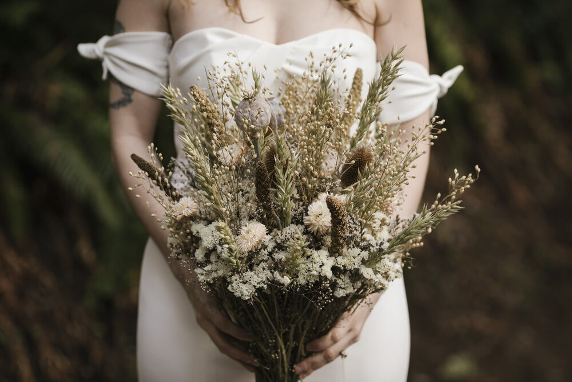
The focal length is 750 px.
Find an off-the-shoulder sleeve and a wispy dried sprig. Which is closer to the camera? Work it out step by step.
Off-the-shoulder sleeve: pixel (133, 58), depth: about 120.0 cm
Wispy dried sprig: pixel (377, 94), depth: about 89.9 cm
Depths: 89.9 < 120.0
Closer to the camera: wispy dried sprig
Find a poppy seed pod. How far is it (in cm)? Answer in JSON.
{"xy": [253, 114], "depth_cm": 88.7}
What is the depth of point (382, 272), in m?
0.93
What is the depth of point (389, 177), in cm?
90.7
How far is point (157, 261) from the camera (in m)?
1.24
